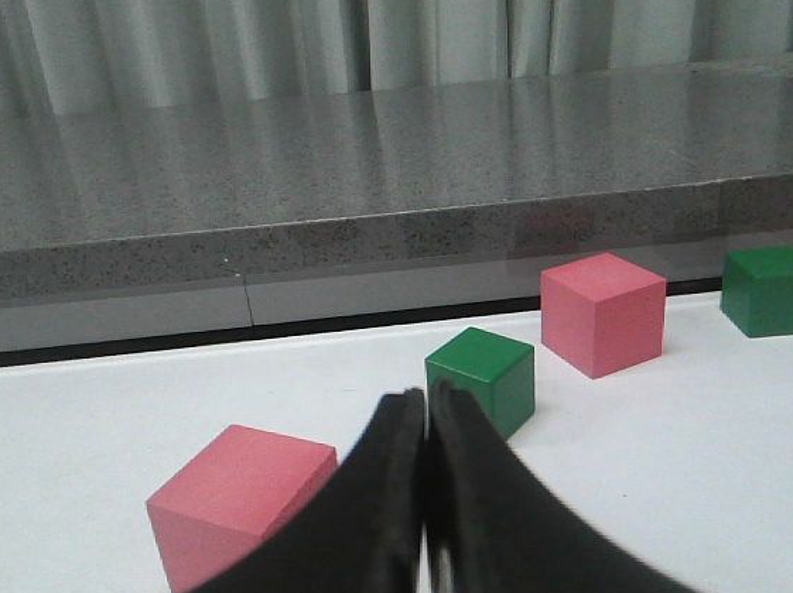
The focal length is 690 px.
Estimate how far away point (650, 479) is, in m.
0.378
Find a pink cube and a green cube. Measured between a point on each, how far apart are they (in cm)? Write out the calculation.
Pink cube: at (241, 504), depth ≈ 29.8 cm
Green cube: at (481, 374), depth ≈ 39.8 cm
Offset in the image plane ≈ 11.8 cm
Depth offset = 39.8 − 29.8 = 10.0 cm
Total distance = √(offset in the image plane² + depth offset²) = √(11.8² + 10.0²) = 15.5 cm
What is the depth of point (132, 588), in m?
0.338
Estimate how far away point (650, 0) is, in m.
1.128
